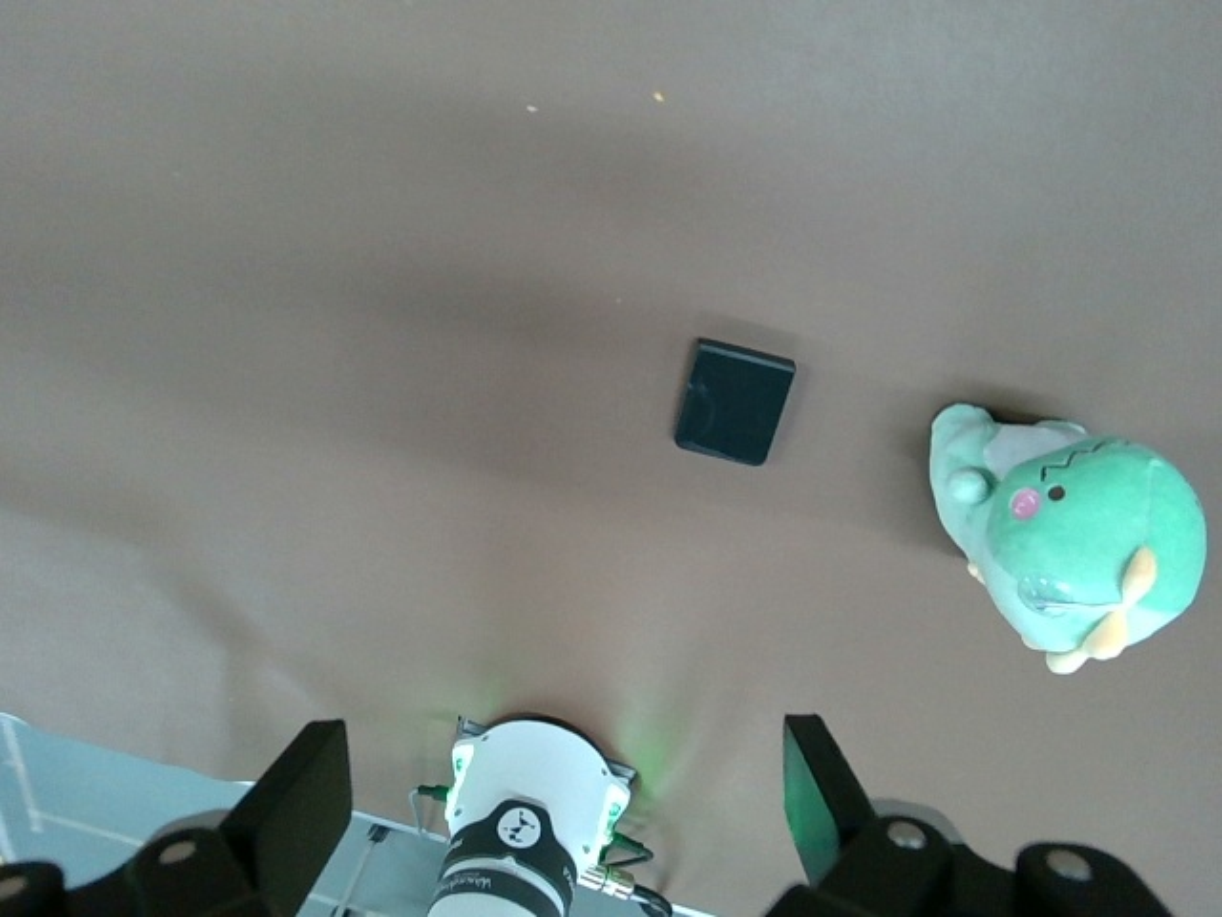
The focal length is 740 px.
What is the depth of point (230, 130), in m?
0.52
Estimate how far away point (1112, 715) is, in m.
0.63
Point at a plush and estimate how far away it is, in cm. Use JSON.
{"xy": [1058, 537], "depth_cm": 38.2}
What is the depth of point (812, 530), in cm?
59.3
